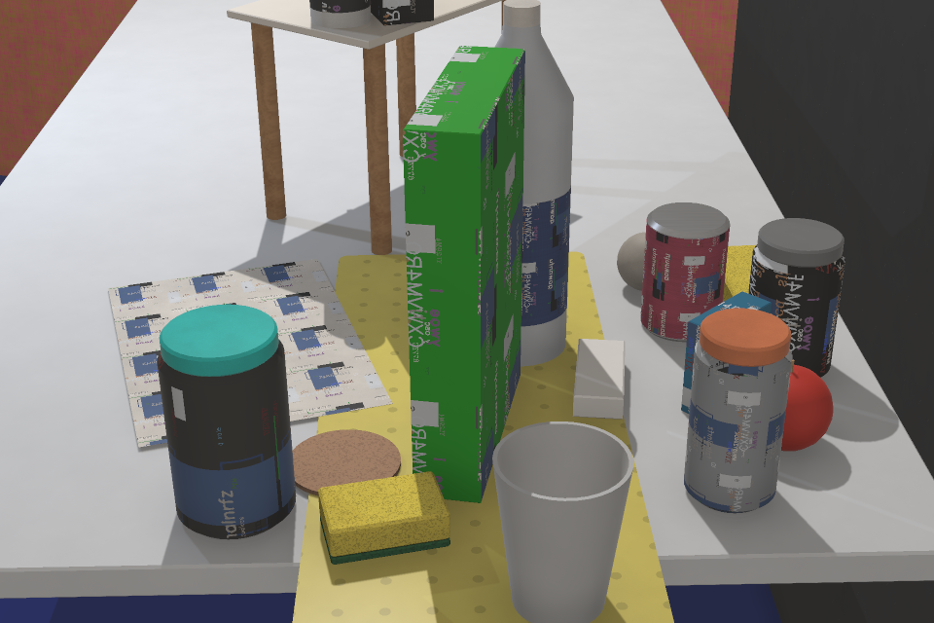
distance camera to the box at pixel <465, 264>	91.3 cm.
the block at pixel <599, 379> camera distance	112.3 cm.
the coaster at pixel <343, 459> → the jar at pixel <227, 421> length	15.3 cm.
closer: the coaster at pixel <343, 459> or the spot at <498, 462>	The spot at <498, 462>.
which nearer the spot at <741, 298> or the jar at pixel <227, 421>	The jar at pixel <227, 421>.
the spot at <324, 557> distance from viewpoint	94.9 cm.
depth to the spot at <267, 181>	144.8 cm.
